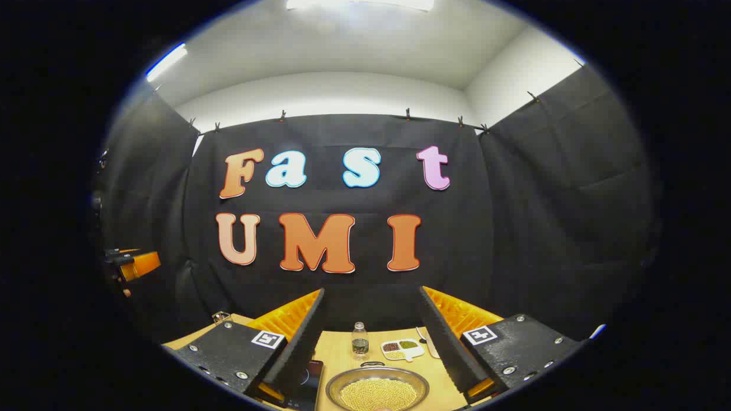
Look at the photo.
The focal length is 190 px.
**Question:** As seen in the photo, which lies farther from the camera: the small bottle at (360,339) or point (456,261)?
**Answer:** point (456,261)

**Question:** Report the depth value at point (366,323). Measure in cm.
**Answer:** approximately 73.9 cm

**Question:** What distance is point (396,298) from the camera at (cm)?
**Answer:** approximately 77.6 cm

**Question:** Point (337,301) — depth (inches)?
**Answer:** approximately 29.8 in

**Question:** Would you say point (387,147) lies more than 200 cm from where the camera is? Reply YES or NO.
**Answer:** NO

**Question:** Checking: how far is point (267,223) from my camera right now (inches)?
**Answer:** approximately 31.2 in

